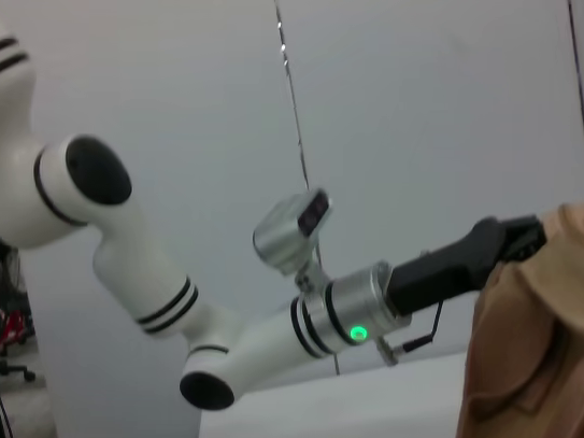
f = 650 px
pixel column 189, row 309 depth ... 23.3 inches
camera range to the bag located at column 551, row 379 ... 14.0 inches
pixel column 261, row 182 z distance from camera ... 34.7 inches
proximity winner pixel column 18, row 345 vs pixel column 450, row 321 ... pixel column 450, row 321
